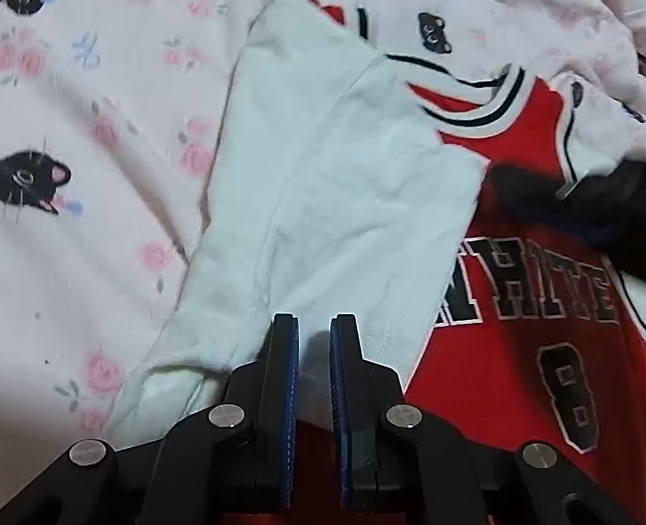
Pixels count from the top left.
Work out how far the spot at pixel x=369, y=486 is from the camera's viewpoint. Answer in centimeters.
6.8 centimetres from the camera.
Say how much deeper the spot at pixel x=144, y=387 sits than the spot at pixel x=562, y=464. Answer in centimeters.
It's 3.6 centimetres farther away.
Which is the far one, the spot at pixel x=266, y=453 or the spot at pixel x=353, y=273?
The spot at pixel x=353, y=273 is deeper.
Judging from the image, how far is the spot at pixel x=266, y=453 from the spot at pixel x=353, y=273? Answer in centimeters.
Around 7.6 centimetres, point to point.
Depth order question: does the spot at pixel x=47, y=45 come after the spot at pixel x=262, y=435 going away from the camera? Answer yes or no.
Yes.
